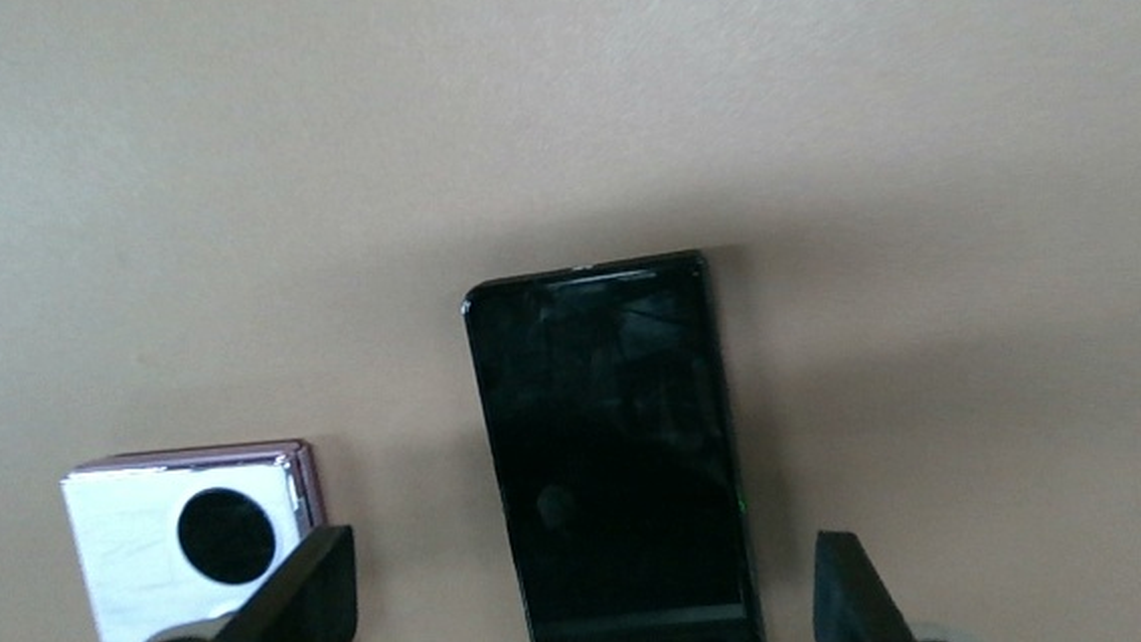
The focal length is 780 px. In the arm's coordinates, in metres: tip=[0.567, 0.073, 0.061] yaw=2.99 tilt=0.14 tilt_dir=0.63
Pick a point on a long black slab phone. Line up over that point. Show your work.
Long black slab phone: at (620, 486)
Where the gripper would land: (619, 435)
Error right in the picture ≈ -0.001 m
Error up in the picture ≈ -0.015 m
Picture right, in the arm's axes = (cos(yaw), sin(yaw)) = (cos(2.99), sin(2.99)) = (-0.989, 0.151)
Picture up, in the arm's axes = (-sin(yaw), cos(yaw)) = (-0.151, -0.989)
Move = error right · picture right + error up · picture up = -0.001 · (-0.989, 0.151) + (-0.015) · (-0.151, -0.989) = (0.003, 0.015) m
Target = tip + move = (0.567, 0.073) + (0.003, 0.015) = (0.570, 0.088) m
Distance to move = √(0.003² + 0.015²) = 0.015 m
Lined up to begin with (within 0.02 m)? 0.015 < 0.02, so yes
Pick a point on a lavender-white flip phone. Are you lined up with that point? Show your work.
Lavender-white flip phone: at (190, 556)
Where the gripper would land: (619, 435)
Error right in the picture ≈ -0.136 m
Error up in the picture ≈ -0.043 m
Picture right, in the arm's axes = (cos(yaw), sin(yaw)) = (cos(2.99), sin(2.99)) = (-0.989, 0.151)
Picture up, in the arm's axes = (-sin(yaw), cos(yaw)) = (-0.151, -0.989)
Move = error right · picture right + error up · picture up = -0.136 · (-0.989, 0.151) + (-0.043) · (-0.151, -0.989) = (0.141, 0.022) m
Target = tip + move = (0.567, 0.073) + (0.141, 0.022) = (0.708, 0.095) m
Distance to move = √(0.141² + 0.022²) = 0.143 m
Lined up (within 0.02 m)? 0.143 ≥ 0.02, so no
